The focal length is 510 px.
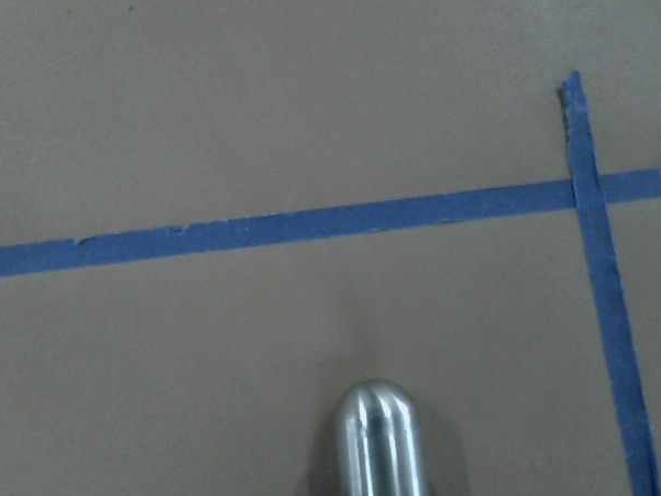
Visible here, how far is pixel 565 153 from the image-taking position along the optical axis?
0.558 feet

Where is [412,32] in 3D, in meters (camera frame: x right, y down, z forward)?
(0.028, -0.073, 0.175)

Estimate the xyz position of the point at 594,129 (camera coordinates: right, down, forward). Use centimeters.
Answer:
(8.8, -4.0, 17.1)

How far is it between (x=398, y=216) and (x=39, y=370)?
0.12m

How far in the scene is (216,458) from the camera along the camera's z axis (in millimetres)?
156

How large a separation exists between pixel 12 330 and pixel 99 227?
0.137 ft

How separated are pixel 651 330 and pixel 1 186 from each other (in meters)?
0.21

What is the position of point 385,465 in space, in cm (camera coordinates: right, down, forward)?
(1.6, 6.2, 14.4)

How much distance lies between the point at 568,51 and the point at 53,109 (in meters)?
0.17

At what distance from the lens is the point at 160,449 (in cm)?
15.6

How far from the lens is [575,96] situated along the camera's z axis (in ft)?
0.57

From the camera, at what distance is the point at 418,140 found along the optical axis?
0.558 ft

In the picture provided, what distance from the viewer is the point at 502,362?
0.16 metres

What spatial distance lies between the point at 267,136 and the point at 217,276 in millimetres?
49

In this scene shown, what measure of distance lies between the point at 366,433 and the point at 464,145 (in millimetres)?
97

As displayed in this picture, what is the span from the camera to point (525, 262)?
165 millimetres

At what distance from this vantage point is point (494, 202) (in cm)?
16.7

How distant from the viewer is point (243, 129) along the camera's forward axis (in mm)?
170
